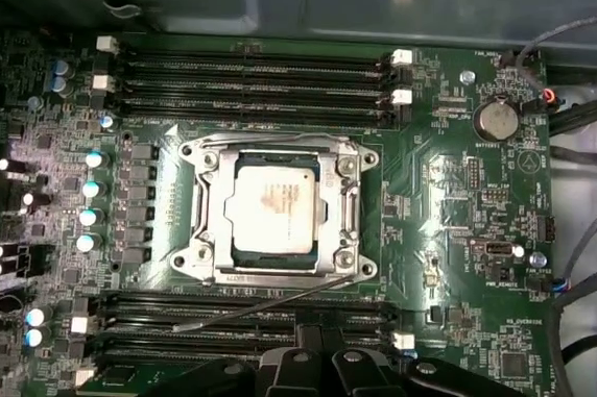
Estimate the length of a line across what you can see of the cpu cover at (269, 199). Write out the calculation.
Real size ≈ 7.7 cm
Endpoints: (268, 286), (271, 133)
Size in the image = √((271 - 268)² + (286 - 133)²) = 153 px
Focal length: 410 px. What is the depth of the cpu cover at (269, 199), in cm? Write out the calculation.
Distance = focal length × real size / size in the image = 410 × 7.7 / 153 = 20.6 cm
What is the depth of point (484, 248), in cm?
19.7
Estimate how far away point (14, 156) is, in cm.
21.2
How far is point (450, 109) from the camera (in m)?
0.219
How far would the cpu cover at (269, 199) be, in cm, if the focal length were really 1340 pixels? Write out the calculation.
Distance = focal length × real size / size in the image = 1340 × 7.7 / 153 = 67.4 cm
